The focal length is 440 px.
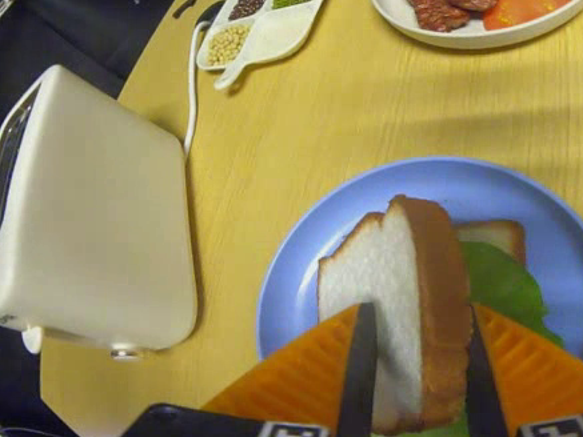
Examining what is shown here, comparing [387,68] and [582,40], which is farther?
[387,68]

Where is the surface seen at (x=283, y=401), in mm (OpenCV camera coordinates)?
(-5, 51, 99)

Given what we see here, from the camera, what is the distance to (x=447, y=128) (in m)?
0.264

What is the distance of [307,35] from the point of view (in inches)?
15.04

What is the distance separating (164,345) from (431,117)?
0.276 m

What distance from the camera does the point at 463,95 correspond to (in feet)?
0.868

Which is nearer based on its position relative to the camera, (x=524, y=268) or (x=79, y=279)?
(x=524, y=268)

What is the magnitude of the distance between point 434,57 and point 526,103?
8.8cm

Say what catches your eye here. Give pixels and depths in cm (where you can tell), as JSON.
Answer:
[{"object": "blue plate", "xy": [572, 252], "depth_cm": 18.3}, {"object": "toaster", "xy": [86, 225], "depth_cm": 26.8}, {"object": "greens", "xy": [506, 285], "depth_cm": 18.4}, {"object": "bread slice", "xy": [406, 305]}, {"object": "tomato slice", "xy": [526, 5], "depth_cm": 24.1}]

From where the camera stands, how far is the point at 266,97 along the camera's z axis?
0.381 m

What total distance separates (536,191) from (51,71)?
0.349m

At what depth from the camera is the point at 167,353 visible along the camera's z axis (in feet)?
1.155

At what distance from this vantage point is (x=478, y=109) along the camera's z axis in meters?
0.255

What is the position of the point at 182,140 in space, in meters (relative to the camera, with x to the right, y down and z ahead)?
(-0.114, -0.085, 0.432)

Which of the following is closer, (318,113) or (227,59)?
(318,113)

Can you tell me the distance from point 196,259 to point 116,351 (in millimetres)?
115

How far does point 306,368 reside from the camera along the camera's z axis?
0.376 ft

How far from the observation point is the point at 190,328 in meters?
0.325
